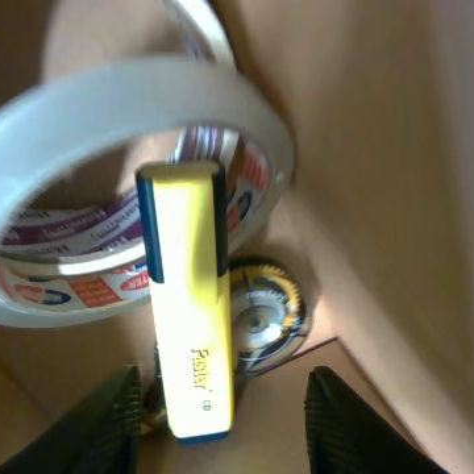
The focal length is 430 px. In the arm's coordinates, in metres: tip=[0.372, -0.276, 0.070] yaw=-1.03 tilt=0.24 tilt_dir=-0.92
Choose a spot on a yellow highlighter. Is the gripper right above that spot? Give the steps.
Yellow highlighter: pixel (181, 188)
Where the gripper would land: (186, 296)
Gap right in the picture ≈ -0.001 m
Gap up in the picture ≈ 0.036 m
Picture right, in the arm's axes = (cos(yaw), sin(yaw)) = (cos(-1.03), sin(-1.03)) = (0.515, -0.857)
Picture up, in the arm's axes = (-sin(yaw), cos(yaw)) = (0.857, 0.515)
Move = gap right × picture right + gap up × picture up = -0.001 × (0.515, -0.857) + 0.036 × (0.857, 0.515) = (0.030, 0.019) m
Goal = tip + move = (0.372, -0.276) + (0.030, 0.019) = (0.402, -0.257) m
Distance to move = √(0.030² + 0.019²) = 0.036 m
Lined up (within 0.02 m)? 0.036 ≥ 0.02, so no
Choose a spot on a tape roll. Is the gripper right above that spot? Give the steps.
Tape roll: pixel (145, 96)
Where the gripper would land: (186, 296)
Gap right in the picture ≈ -0.010 m
Gap up in the picture ≈ 0.061 m
Picture right, in the arm's axes = (cos(yaw), sin(yaw)) = (cos(-1.03), sin(-1.03)) = (0.515, -0.857)
Picture up, in the arm's axes = (-sin(yaw), cos(yaw)) = (0.857, 0.515)
Move = gap right × picture right + gap up × picture up = -0.010 × (0.515, -0.857) + 0.061 × (0.857, 0.515) = (0.047, 0.040) m
Goal = tip + move = (0.372, -0.276) + (0.047, 0.040) = (0.419, -0.236) m
Distance to move = √(0.047² + 0.040²) = 0.062 m
Lined up (within 0.02 m)? 0.062 ≥ 0.02, so no
